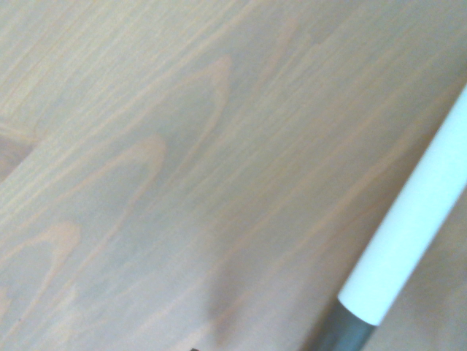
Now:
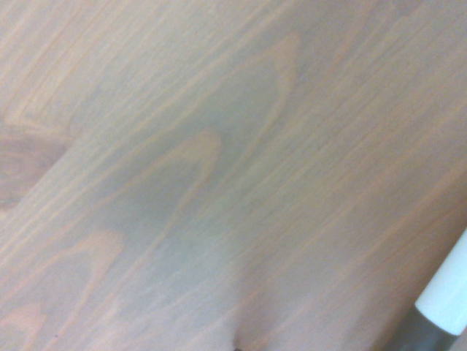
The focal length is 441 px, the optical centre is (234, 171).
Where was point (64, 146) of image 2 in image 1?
[31, 148]
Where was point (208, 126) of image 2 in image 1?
[155, 133]
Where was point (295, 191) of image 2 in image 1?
[231, 191]
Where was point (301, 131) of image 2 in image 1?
[236, 139]
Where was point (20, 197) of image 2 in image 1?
out of view
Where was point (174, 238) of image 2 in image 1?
[125, 230]
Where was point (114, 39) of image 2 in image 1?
[75, 56]
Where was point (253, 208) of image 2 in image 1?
[194, 206]
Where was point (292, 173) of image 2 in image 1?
[228, 175]
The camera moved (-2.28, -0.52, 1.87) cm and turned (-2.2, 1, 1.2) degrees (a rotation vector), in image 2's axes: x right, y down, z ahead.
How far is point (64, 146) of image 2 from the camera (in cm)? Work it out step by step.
Same point in image 1: (31, 148)
Lens distortion: small
With the camera's turn undone = (31, 148) rotated by (2.2, -1, -1.2) degrees = (20, 135)
Parallax in x = 20 - 64 = -44 px
Pixels from centre = 20 - 234 = -214 px
Depth = (focal length * move right - pixels from centre * move ahead) / parallax = (441 * (-2.28) - (-214) * 1.87) / (-44) = (-1005.48 - (-400.18)) / (-44) = -605.3 / (-44) = 13.8 cm
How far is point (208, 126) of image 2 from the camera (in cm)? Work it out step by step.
Same point in image 1: (155, 133)
Lens distortion: small
With the camera's turn undone = (155, 133) rotated by (2.2, -1, -1.2) degrees = (146, 117)
Parallax in x = 146 - 208 = -62 px
Pixels from centre = 146 - 234 = -88 px
Depth = (focal length * move right - pixels from centre * move ahead) / parallax = (441 * (-2.28) - (-88) * 1.87) / (-62) = (-1005.48 - (-164.56)) / (-62) = -840.92 / (-62) = 13.6 cm
